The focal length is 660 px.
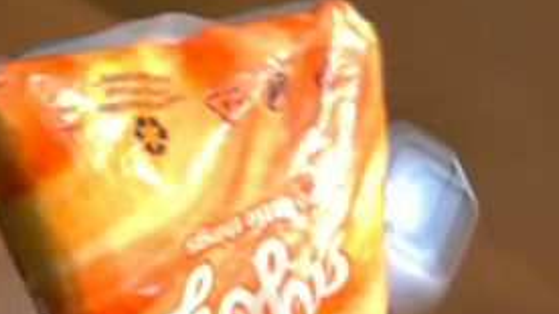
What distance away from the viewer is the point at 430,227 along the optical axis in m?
0.624

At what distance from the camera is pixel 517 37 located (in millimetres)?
582

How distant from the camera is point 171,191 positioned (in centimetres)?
7.7

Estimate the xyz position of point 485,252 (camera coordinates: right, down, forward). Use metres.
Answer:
(0.214, 0.104, 0.754)

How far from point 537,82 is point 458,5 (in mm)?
101

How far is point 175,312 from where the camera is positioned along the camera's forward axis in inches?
2.97

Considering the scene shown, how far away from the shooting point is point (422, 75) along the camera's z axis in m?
0.636

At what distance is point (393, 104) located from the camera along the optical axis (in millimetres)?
670

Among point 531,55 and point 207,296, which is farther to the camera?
point 531,55

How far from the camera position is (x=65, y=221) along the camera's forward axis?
0.070 metres

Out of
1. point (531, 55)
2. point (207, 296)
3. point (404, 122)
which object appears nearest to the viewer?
point (207, 296)

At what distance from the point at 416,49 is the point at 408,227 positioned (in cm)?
15.5

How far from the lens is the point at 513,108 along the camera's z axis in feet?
2.100

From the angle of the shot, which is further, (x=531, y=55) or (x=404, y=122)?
(x=404, y=122)

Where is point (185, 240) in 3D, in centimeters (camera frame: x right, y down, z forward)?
(-1.1, 1.0, 7.7)

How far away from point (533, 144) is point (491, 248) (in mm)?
143

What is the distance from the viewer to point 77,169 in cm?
7.1

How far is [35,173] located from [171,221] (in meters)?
0.017

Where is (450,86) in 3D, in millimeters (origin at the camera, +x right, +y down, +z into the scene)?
(146, -61, 637)

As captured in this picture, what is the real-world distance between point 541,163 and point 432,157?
0.118 meters

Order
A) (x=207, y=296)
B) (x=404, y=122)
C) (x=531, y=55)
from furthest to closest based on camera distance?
(x=404, y=122)
(x=531, y=55)
(x=207, y=296)

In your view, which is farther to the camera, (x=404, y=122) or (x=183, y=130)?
(x=404, y=122)
